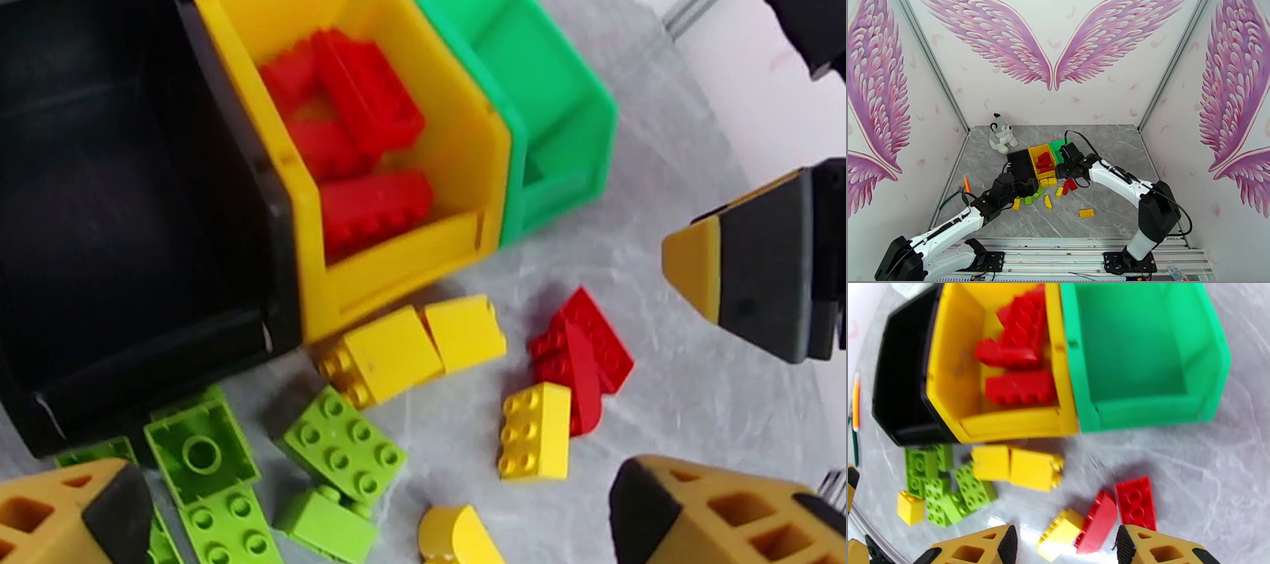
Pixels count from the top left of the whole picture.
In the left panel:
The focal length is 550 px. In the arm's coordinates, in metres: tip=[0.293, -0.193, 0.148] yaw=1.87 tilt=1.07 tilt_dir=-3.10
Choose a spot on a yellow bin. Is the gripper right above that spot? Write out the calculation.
Yellow bin: pixel (270, 4)
Going straight down, the gripper lands at: (251, 500)
Gap right in the picture: about -0.026 m (measured in the arm's xy plane; from this camera angle, the point appears right of the landing spot)
Gap up in the picture: about 0.237 m
Picture right, in the arm's axes = (cos(yaw), sin(yaw)) = (cos(1.87), sin(1.87)) = (-0.295, 0.956)
Picture up, in the arm's axes = (-sin(yaw), cos(yaw)) = (-0.956, -0.295)
Move = gap right * picture right + gap up * picture up = -0.026 * (-0.295, 0.956) + 0.237 * (-0.956, -0.295) = (-0.219, -0.095) m
New position = tip + move = (0.293, -0.193) + (-0.219, -0.095) = (0.074, -0.288) m
Length of the move = sqrt((-0.219)^2 + (-0.095)^2) = 0.239 m
Lined up (within 0.02 m)? 0.239 >= 0.02, so no
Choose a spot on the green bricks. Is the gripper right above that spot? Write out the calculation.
Green bricks: pixel (340, 444)
Going straight down, the gripper lands at: (251, 500)
Gap right in the picture: about 0.037 m
Gap up in the picture: about 0.026 m
Picture right, in the arm's axes = (cos(yaw), sin(yaw)) = (cos(1.87), sin(1.87)) = (-0.295, 0.956)
Picture up, in the arm's axes = (-sin(yaw), cos(yaw)) = (-0.956, -0.295)
Move = gap right * picture right + gap up * picture up = 0.037 * (-0.295, 0.956) + 0.026 * (-0.956, -0.295) = (-0.036, 0.028) m
New position = tip + move = (0.293, -0.193) + (-0.036, 0.028) = (0.257, -0.165) m
Length of the move = sqrt((-0.036)^2 + 0.028^2) = 0.046 m
Lined up (within 0.02 m)? 0.046 >= 0.02, so no
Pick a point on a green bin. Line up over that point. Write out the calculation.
Green bin: pixel (528, 68)
Going straight down, the gripper lands at: (251, 500)
Gap right in the picture: about 0.157 m
Gap up in the picture: about 0.275 m
Picture right, in the arm's axes = (cos(yaw), sin(yaw)) = (cos(1.87), sin(1.87)) = (-0.295, 0.956)
Picture up, in the arm's axes = (-sin(yaw), cos(yaw)) = (-0.956, -0.295)
Move = gap right * picture right + gap up * picture up = 0.157 * (-0.295, 0.956) + 0.275 * (-0.956, -0.295) = (-0.309, 0.069) m
New position = tip + move = (0.293, -0.193) + (-0.309, 0.069) = (-0.016, -0.124) m
Length of the move = sqrt((-0.309)^2 + 0.069^2) = 0.317 m
Already lined up (within 0.02 m)? 0.317 >= 0.02, so no
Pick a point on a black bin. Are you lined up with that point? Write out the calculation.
Black bin: pixel (103, 183)
Going straight down, the gripper lands at: (251, 500)
Gap right in the picture: about -0.084 m
Gap up in the picture: about 0.133 m
Picture right, in the arm's axes = (cos(yaw), sin(yaw)) = (cos(1.87), sin(1.87)) = (-0.295, 0.956)
Picture up, in the arm's axes = (-sin(yaw), cos(yaw)) = (-0.956, -0.295)
Move = gap right * picture right + gap up * picture up = -0.084 * (-0.295, 0.956) + 0.133 * (-0.956, -0.295) = (-0.102, -0.120) m
New position = tip + move = (0.293, -0.193) + (-0.102, -0.120) = (0.191, -0.313) m
Length of the move = sqrt((-0.102)^2 + (-0.120)^2) = 0.157 m
Lined up (within 0.02 m)? 0.157 >= 0.02, so no
